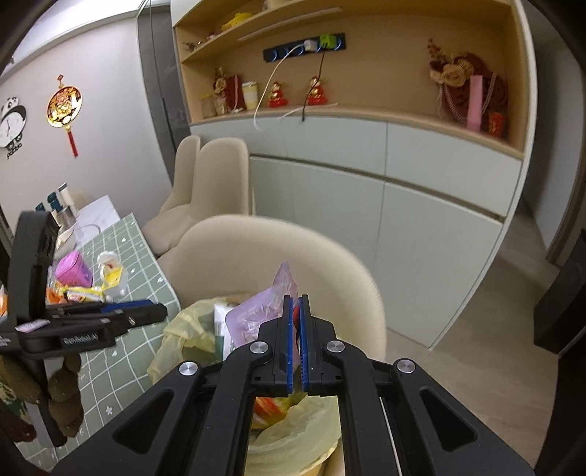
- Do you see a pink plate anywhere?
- No
